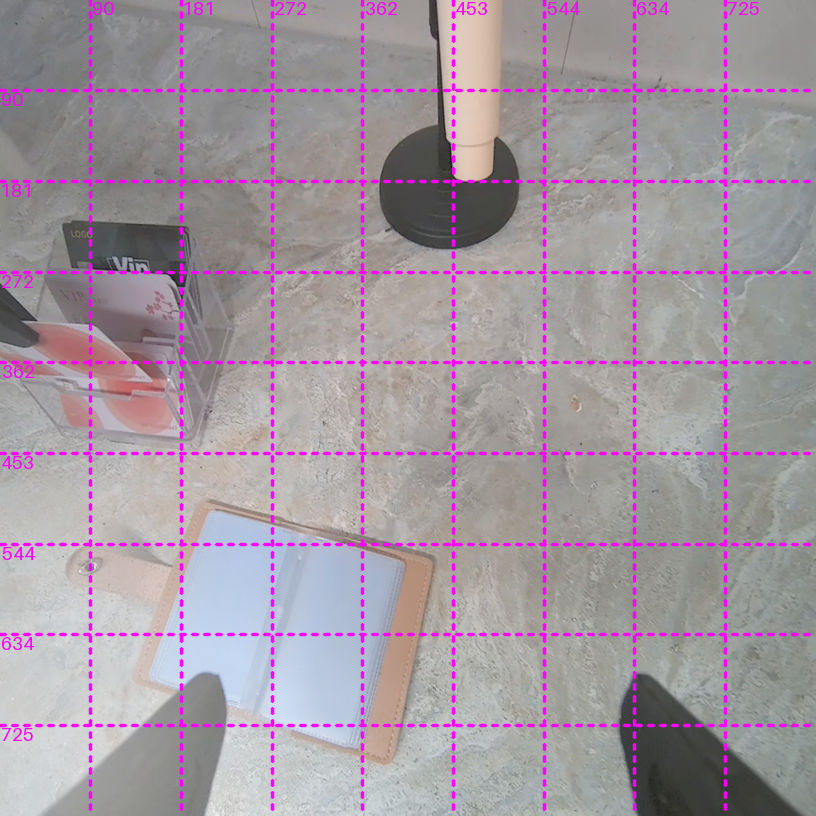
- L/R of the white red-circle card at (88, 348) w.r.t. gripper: left
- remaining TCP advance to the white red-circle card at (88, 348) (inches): 7
